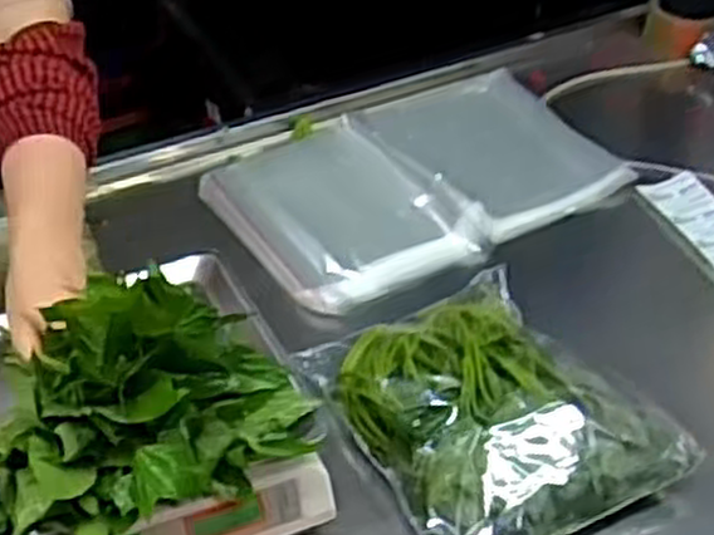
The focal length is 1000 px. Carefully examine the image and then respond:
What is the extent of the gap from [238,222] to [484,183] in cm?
24.2

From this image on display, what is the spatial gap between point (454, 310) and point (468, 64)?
43.8 centimetres

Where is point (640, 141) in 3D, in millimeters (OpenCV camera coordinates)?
(299, -130, 1139)

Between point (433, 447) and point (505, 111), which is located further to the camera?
point (505, 111)

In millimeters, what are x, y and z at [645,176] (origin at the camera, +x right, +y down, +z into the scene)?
(262, -80, 979)

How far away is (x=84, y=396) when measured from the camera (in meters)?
0.644

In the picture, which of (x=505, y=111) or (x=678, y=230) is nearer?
(x=678, y=230)

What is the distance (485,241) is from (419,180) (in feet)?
0.315

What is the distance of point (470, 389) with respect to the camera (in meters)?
0.754

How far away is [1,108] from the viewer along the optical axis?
793 millimetres

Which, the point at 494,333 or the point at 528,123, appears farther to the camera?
the point at 528,123

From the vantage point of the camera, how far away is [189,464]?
24.01 inches

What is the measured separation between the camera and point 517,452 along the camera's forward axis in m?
0.719

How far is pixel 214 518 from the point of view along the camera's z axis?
671 mm

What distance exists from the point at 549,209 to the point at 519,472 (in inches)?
13.07

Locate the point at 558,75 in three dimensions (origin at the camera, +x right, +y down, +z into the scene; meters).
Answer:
(0.213, -0.201, 1.146)

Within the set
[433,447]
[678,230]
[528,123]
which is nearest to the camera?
[433,447]

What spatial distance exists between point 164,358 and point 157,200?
1.431 feet

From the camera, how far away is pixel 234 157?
1.091 metres

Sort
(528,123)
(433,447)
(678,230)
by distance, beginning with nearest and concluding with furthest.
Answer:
(433,447), (678,230), (528,123)

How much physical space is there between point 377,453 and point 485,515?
103 mm

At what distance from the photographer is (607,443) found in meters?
0.725

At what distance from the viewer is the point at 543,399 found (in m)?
0.735
